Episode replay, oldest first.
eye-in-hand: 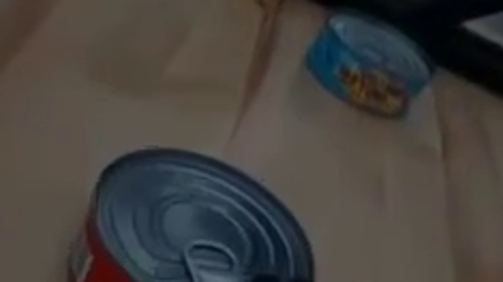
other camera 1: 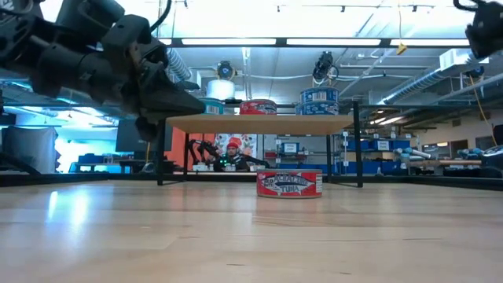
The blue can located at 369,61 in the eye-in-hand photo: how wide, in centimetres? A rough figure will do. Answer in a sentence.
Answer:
It measures about 8 cm.
